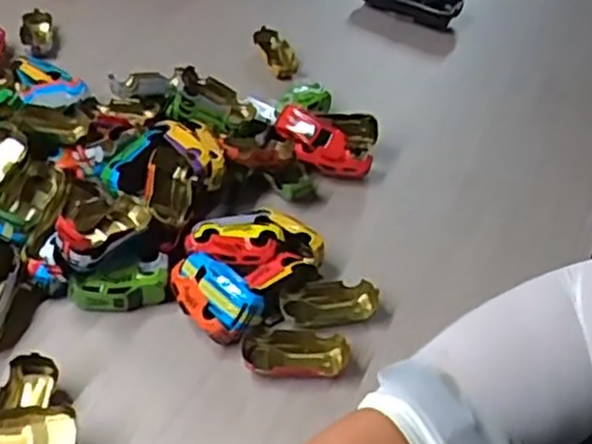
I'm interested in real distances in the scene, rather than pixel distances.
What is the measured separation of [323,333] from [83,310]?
156 mm

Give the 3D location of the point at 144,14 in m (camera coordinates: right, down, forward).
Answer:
(-0.153, -0.209, 0.734)

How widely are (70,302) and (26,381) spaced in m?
0.066

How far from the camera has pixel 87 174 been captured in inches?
20.60

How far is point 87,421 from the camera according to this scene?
41.3 centimetres

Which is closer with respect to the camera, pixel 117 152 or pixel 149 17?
pixel 117 152

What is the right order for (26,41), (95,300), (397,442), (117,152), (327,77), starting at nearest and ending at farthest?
(397,442) < (95,300) < (117,152) < (26,41) < (327,77)

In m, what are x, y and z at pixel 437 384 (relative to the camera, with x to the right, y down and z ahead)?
(0.066, 0.076, 0.339)

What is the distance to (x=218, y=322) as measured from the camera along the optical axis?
0.443m

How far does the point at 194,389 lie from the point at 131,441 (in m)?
0.048

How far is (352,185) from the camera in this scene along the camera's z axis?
565 millimetres

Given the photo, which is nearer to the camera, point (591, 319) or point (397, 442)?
point (397, 442)

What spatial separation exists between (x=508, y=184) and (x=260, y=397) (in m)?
0.287

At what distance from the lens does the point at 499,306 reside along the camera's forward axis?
0.394m

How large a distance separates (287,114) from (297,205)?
0.074 m

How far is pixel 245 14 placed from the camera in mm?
717

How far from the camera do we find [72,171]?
0.536 m

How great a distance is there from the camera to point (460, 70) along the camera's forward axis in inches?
27.94

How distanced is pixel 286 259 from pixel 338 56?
0.983 ft

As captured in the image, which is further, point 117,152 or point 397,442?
point 117,152

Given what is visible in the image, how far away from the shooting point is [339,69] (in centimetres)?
72.7

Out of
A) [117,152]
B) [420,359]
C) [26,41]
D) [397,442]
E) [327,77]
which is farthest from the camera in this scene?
[327,77]

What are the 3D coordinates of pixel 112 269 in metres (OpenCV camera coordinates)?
(-0.118, 0.030, 0.466)
